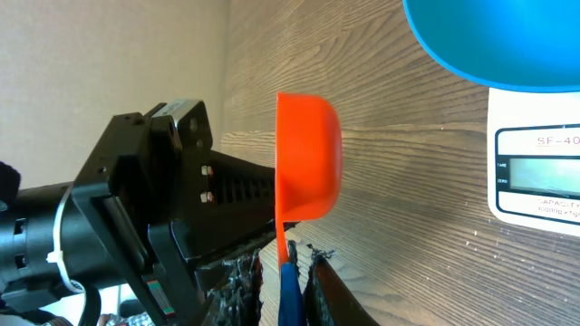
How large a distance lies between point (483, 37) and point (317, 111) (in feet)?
0.38

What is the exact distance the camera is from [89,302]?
0.13m

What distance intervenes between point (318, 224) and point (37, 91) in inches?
25.92

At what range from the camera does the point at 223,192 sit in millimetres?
159

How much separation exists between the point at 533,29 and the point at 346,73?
212 millimetres

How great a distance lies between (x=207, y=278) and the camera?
0.14 meters

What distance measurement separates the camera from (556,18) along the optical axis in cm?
15.6

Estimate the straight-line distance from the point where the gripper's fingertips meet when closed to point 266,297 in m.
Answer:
0.48

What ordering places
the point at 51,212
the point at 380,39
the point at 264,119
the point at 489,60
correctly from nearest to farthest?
the point at 51,212 < the point at 489,60 < the point at 380,39 < the point at 264,119

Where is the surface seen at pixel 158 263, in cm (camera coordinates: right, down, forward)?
(-5.6, 4.4, 12.6)

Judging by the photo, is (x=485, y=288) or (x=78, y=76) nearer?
(x=485, y=288)

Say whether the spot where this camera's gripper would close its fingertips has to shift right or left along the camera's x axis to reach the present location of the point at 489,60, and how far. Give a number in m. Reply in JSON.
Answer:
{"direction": "right", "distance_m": 0.102}

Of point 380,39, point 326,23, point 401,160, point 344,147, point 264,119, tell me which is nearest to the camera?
point 401,160

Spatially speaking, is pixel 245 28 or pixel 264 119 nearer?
pixel 264 119

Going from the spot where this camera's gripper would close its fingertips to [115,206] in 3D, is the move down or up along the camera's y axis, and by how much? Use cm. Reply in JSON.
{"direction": "up", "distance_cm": 1.8}

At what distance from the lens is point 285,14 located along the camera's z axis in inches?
20.05

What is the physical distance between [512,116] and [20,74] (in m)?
0.82

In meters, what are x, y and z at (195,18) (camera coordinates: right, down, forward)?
(-0.235, -0.365, 0.746)

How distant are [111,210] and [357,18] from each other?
33.9cm

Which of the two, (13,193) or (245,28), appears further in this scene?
(245,28)

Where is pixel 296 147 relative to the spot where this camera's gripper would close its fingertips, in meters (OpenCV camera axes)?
(0.004, -0.041, 0.024)

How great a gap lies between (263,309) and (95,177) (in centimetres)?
51.2

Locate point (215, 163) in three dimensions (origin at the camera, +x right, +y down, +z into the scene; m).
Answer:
(-0.039, 0.001, 0.161)

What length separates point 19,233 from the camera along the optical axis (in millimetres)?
123

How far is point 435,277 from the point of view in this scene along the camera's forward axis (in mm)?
248

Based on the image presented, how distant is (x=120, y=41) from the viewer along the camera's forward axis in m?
0.68

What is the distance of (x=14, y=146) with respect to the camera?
615 mm
